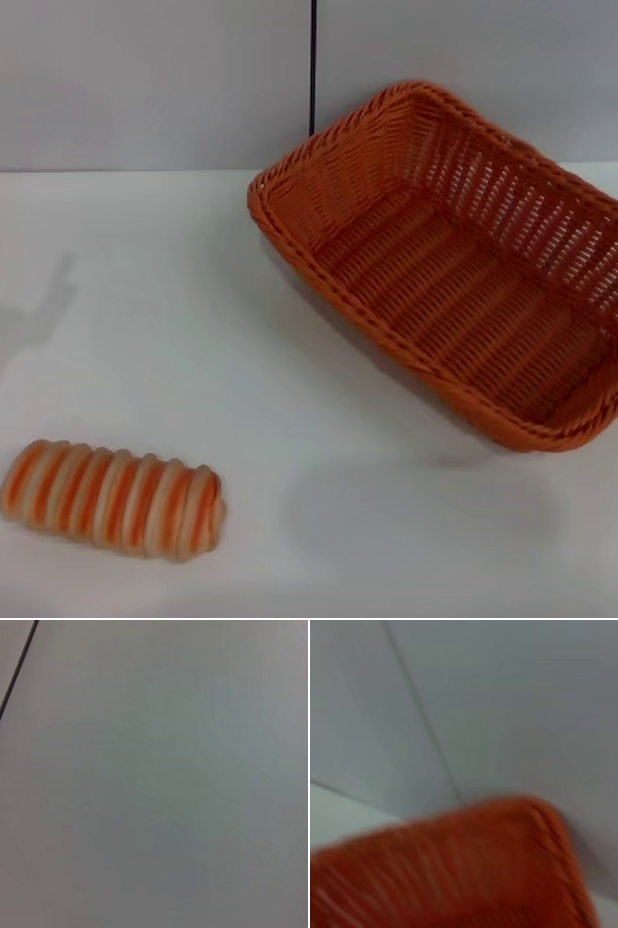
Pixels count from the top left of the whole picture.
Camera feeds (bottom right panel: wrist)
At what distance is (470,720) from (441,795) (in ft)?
0.44

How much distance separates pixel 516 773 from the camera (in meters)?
0.44

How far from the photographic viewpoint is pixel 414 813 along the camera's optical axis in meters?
0.60

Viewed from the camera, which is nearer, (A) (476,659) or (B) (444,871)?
(A) (476,659)

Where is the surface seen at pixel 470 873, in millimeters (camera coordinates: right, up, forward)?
(5, -79, 504)

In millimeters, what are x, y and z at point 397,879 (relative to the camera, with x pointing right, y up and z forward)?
(-52, -83, 499)

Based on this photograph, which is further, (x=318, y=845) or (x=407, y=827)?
(x=318, y=845)

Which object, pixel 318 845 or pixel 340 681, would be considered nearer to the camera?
pixel 340 681

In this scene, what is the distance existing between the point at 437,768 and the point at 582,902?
167 mm

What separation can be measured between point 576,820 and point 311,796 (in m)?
0.36

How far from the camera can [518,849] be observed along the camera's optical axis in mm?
483

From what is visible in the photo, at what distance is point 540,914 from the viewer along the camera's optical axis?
1.613 feet

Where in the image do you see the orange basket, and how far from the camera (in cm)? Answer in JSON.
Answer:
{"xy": [446, 926], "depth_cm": 52.7}

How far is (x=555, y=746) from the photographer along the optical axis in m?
0.39

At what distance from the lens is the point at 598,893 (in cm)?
50.9

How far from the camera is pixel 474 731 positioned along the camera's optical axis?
1.411 ft

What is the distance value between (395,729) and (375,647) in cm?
8.9

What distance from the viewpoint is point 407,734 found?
49.2 centimetres
